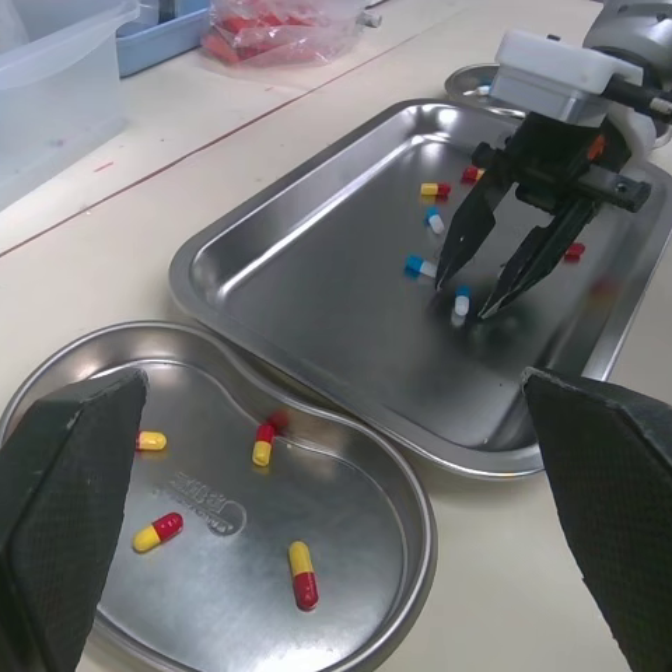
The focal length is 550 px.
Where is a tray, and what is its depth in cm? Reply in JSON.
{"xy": [294, 276], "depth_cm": 31.3}
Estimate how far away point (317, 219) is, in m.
0.353
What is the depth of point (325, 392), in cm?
23.0
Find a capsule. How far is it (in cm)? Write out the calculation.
Location: (161, 531)
Endpoints: (133, 547), (181, 518)
Apparent span = sqrt((181 - 133)**2 + (547 - 518)**2) = 56 px
Actual span ~ 2.0 cm
Depth = focal length * actual span / apparent span = 550 * 2.0 / 56 = 19.6 cm
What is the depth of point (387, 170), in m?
0.399
